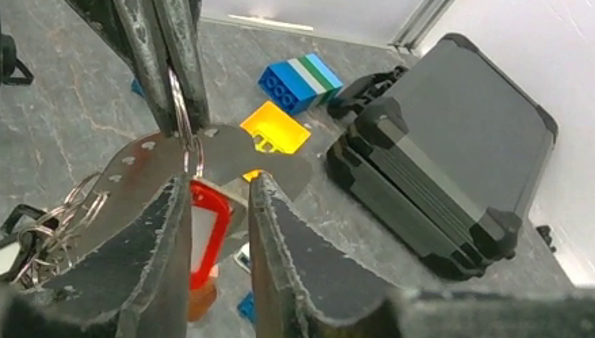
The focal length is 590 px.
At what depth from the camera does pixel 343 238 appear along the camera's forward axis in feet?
2.15

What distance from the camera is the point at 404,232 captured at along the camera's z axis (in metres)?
0.68

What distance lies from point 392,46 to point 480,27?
0.14 meters

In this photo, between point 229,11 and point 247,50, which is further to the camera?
point 229,11

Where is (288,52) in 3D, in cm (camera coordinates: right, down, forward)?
(-1.5, -16.8, 83.5)

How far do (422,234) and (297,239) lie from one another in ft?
1.91

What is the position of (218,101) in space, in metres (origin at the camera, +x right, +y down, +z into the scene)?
(-0.095, -0.081, 0.694)

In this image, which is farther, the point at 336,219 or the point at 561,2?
the point at 561,2

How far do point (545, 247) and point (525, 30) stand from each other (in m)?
0.32

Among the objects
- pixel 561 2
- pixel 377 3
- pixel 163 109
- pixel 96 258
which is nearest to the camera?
pixel 96 258

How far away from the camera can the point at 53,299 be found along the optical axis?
71mm

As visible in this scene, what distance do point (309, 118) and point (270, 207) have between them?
0.65m

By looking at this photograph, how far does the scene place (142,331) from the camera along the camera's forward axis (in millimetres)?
65

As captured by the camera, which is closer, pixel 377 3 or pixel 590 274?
pixel 590 274

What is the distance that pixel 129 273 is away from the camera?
0.273 ft

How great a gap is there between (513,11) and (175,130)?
2.900 feet

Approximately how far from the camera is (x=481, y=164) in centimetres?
69.0

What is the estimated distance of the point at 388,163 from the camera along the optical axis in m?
0.64

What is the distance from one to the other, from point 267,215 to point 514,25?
899 millimetres

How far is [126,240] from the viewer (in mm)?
97

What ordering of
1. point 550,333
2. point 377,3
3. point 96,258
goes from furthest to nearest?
1. point 377,3
2. point 96,258
3. point 550,333

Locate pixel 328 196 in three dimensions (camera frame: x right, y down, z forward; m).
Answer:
(0.033, 0.030, 0.686)

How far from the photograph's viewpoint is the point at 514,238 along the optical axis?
642mm
